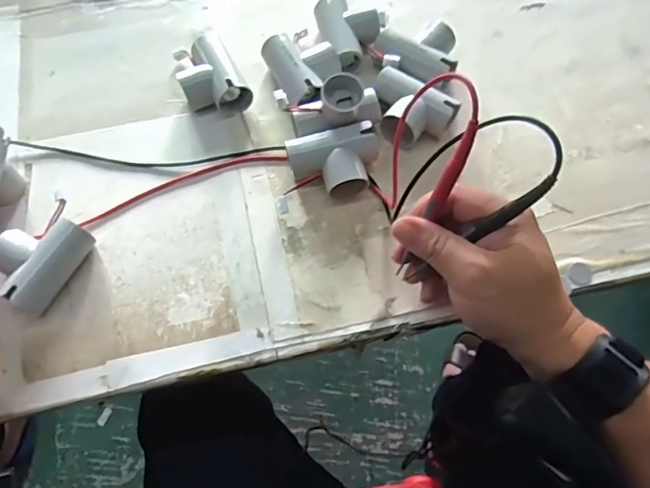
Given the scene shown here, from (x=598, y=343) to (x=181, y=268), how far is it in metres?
0.300

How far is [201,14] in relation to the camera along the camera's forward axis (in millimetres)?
508

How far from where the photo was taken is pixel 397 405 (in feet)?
3.502

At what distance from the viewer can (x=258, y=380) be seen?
107.4cm

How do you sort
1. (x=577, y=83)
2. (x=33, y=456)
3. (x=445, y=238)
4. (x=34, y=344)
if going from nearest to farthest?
(x=445, y=238), (x=34, y=344), (x=577, y=83), (x=33, y=456)

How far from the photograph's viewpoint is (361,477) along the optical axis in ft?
3.317

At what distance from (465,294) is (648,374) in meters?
0.115

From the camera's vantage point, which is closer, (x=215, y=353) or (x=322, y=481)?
(x=215, y=353)

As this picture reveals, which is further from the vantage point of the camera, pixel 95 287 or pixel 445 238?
pixel 95 287

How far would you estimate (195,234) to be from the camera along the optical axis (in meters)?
0.406

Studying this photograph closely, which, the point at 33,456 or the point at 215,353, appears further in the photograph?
the point at 33,456

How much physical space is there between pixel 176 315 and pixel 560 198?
0.333 metres

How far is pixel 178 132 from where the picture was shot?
448 mm

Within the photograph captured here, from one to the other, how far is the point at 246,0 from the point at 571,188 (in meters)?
0.368

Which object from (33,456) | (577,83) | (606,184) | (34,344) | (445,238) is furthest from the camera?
(33,456)

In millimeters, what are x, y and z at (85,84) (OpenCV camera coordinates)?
(-231, -154, 467)

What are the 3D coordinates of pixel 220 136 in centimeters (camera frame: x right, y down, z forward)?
(-9.6, -9.7, 44.4)

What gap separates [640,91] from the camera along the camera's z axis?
470 mm

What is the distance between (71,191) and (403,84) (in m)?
0.305

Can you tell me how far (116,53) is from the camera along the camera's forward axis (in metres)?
0.483

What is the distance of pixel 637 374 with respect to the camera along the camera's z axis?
0.985ft

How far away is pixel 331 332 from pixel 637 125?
33.7 centimetres

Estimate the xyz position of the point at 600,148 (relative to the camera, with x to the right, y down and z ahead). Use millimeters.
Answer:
(243, -85, 445)
